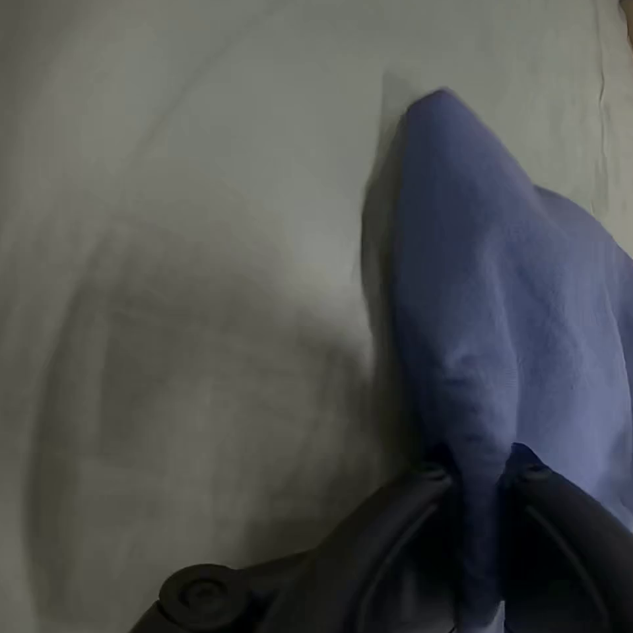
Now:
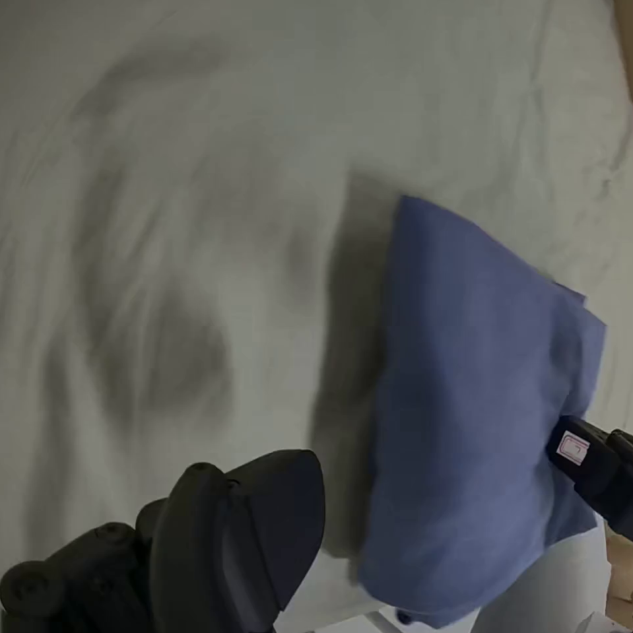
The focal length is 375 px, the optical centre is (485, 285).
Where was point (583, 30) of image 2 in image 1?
[615, 42]
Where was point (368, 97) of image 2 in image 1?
[521, 105]
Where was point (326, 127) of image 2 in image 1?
[500, 132]
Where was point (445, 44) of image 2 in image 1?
[552, 56]
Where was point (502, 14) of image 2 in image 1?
[575, 28]
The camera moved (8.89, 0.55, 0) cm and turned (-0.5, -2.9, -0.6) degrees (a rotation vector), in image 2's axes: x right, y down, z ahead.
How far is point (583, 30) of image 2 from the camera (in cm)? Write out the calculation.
Match in image 1: (615, 42)
Lens distortion: too large to triangulate
Depth by eye ≈ 50.1 cm
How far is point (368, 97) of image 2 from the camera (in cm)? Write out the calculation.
Match in image 1: (521, 105)
Lens distortion: too large to triangulate
Depth by eye ≈ 17.4 cm
